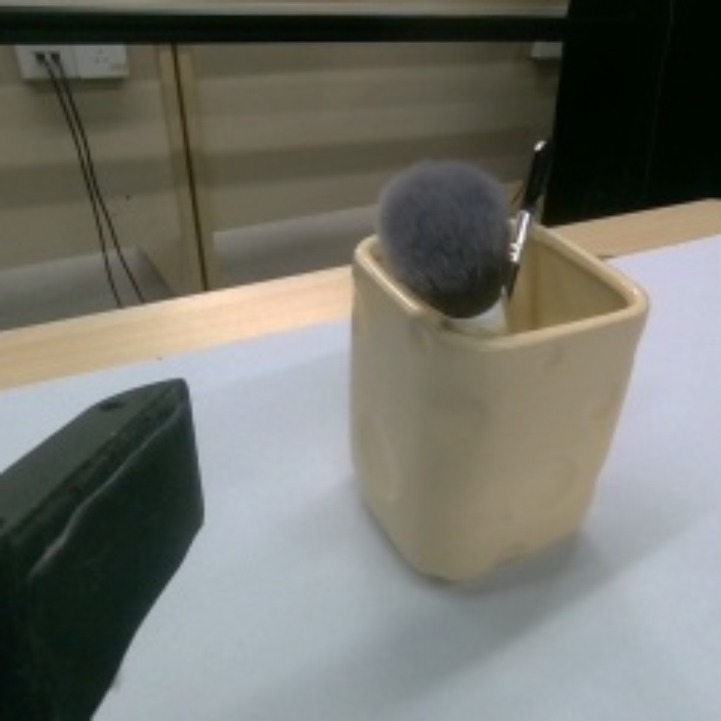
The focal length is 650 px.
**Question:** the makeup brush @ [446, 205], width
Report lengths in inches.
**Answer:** 1.2in

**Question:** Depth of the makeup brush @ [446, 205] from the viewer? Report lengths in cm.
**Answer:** 14.9cm

